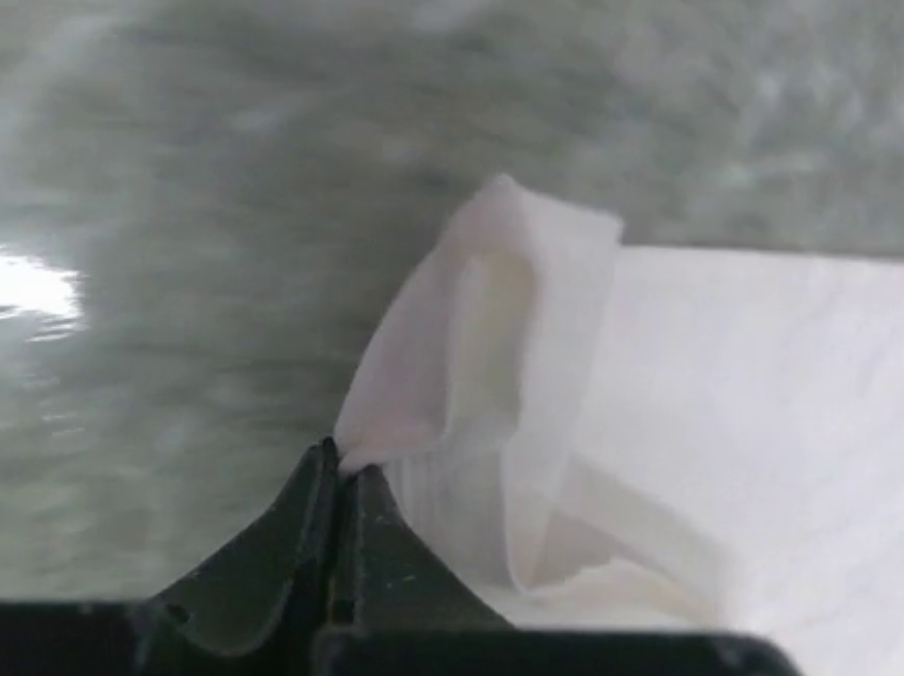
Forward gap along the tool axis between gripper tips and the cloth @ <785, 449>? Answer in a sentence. The approach depth from the fingertips to the cloth @ <785, 449> is about 5 centimeters.
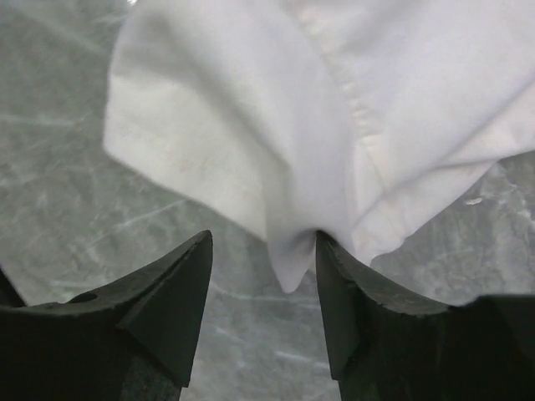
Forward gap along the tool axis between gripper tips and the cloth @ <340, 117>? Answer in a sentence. The approach depth from the fingertips to the cloth @ <340, 117> is about 5 centimeters.
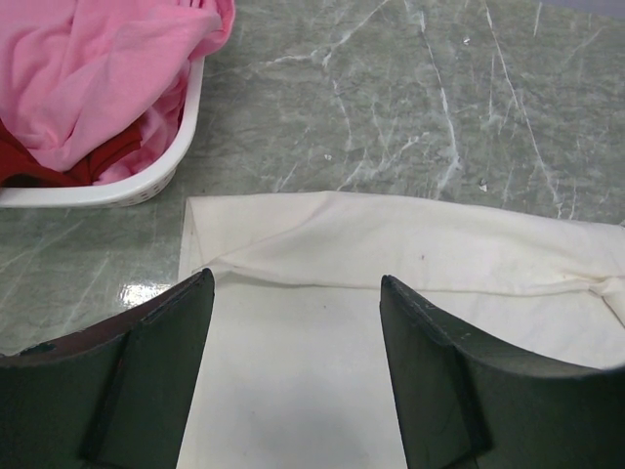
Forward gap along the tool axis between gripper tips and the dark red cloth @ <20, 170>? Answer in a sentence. The approach depth from the fingertips to the dark red cloth @ <20, 170> is about 9 centimeters.
